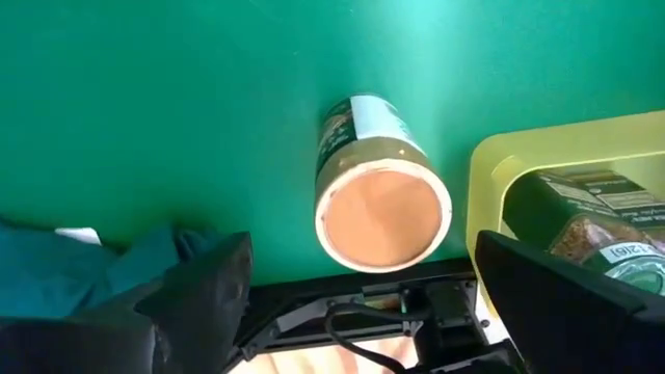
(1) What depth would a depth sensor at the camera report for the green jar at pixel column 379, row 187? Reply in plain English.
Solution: Looking through the camera, the green jar at pixel column 379, row 187 is about 141mm away.
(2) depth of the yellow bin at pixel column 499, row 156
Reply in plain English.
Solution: Looking through the camera, the yellow bin at pixel column 499, row 156 is about 221mm away.
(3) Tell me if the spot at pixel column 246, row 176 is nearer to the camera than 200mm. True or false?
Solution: False.
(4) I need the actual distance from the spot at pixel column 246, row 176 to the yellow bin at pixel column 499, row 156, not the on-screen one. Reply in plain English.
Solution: The segment joining the spot at pixel column 246, row 176 and the yellow bin at pixel column 499, row 156 has a length of 182mm.
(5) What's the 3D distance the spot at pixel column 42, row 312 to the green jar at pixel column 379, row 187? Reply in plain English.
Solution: The direct distance between the spot at pixel column 42, row 312 and the green jar at pixel column 379, row 187 works out to 255mm.
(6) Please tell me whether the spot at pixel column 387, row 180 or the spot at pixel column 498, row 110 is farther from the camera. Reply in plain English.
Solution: Of the two, the spot at pixel column 387, row 180 and the spot at pixel column 498, row 110, the farther is the spot at pixel column 498, row 110.
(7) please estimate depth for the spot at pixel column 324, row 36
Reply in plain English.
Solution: The camera sees the spot at pixel column 324, row 36 at a depth of 214mm.
